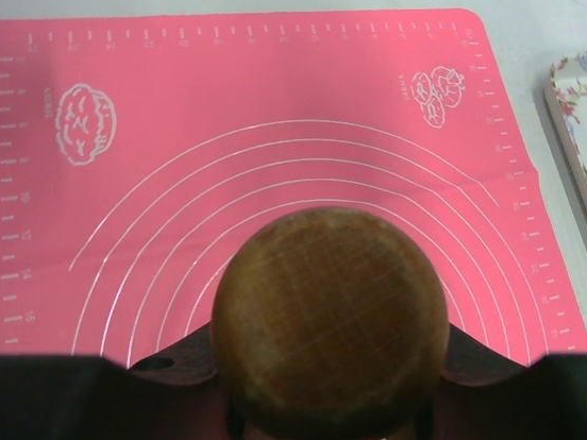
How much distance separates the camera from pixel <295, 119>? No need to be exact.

About 10 inches

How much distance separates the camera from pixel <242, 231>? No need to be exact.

About 10 inches

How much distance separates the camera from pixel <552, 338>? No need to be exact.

About 10 inches

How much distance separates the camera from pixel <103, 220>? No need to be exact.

About 9 inches

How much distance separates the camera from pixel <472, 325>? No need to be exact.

About 9 inches

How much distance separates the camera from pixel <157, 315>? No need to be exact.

About 9 inches

